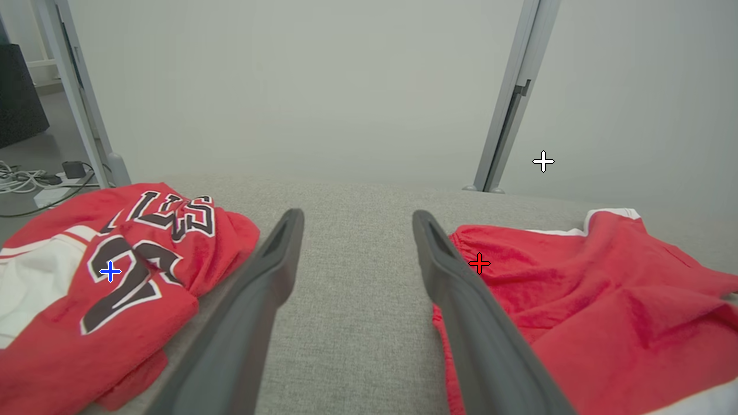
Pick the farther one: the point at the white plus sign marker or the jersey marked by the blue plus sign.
the point at the white plus sign marker

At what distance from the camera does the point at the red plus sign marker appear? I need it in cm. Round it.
24 centimetres

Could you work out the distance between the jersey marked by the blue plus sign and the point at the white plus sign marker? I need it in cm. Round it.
80 centimetres

